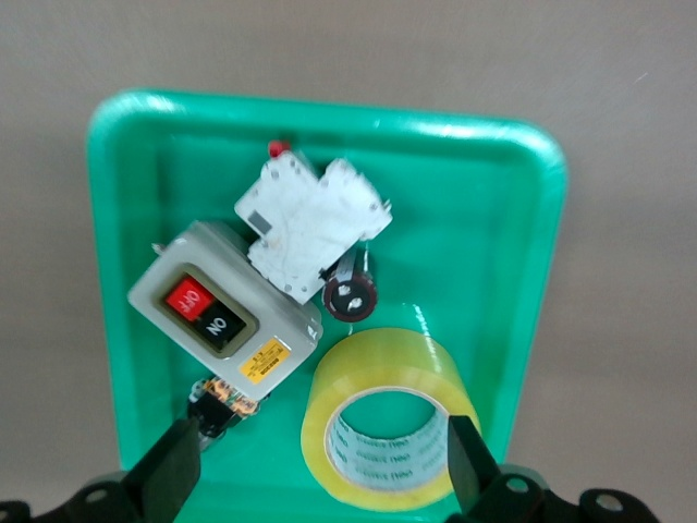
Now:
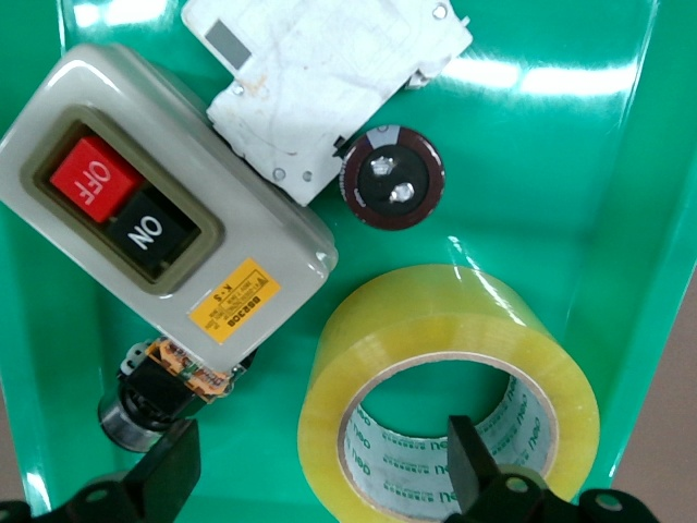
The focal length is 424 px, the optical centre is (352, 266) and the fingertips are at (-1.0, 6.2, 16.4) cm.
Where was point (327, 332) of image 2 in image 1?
[318, 372]
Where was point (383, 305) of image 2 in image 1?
[352, 358]
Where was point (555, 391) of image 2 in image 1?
[454, 411]
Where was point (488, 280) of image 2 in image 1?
[417, 339]
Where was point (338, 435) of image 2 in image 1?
[325, 438]
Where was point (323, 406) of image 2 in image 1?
[316, 420]
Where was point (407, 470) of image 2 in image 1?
[372, 460]
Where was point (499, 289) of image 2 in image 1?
[423, 345]
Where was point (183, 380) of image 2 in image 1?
[228, 405]
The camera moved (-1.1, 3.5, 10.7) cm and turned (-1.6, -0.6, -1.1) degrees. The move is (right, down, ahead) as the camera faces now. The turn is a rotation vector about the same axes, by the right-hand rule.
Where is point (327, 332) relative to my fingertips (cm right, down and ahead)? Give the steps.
In image 1: (318, 372)
Lens distortion: small
Corrected for the turn = (318, 372) rotated by (1.6, 0.6, 1.1) degrees = (321, 359)
Shift in y = 359 - 332 = 27 px
Pixels from centre = 359 - 266 = 93 px
Depth = (focal length * move down - pixels from centre * move ahead) / shift = (424 * 3.5 - 93 * 10.7) / 27 = (1484 - 995.1) / 27 = 488.9 / 27 = 18.1 cm
Right of the camera = (x - centre x) * depth / focal length = (327 - 352) * 18.1 / 424 = -1.1 cm
Down from the camera = (y - centre y) * depth / focal length = (332 - 266) * 18.1 / 424 = 2.8 cm
From the fingertips = (right, down, depth) - fingertips = (-1.1, 2.8, 18.1) - (-1.0, 6.2, 16.4) = (-0.1, -3.4, 1.7) cm
Between the fingers? no
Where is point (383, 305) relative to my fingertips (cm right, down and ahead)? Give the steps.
In image 1: (352, 358)
Lens distortion: small
Corrected for the turn = (352, 358) rotated by (1.6, 0.6, 1.1) degrees = (355, 346)
Shift in y = 346 - 305 = 41 px
Pixels from centre = 346 - 266 = 80 px
Depth = (focal length * move down - pixels from centre * move ahead) / shift = (424 * 3.5 - 80 * 10.7) / 41 = (1484 - 856) / 41 = 628 / 41 = 15.3 cm
Right of the camera = (x - centre x) * depth / focal length = (383 - 352) * 15.3 / 424 = 1.1 cm
Down from the camera = (y - centre y) * depth / focal length = (305 - 266) * 15.3 / 424 = 1.4 cm
From the fingertips = (right, down, depth) - fingertips = (1.1, 1.4, 15.3) - (-1.0, 6.2, 16.4) = (2.1, -4.8, -1.1) cm
Between the fingers? no
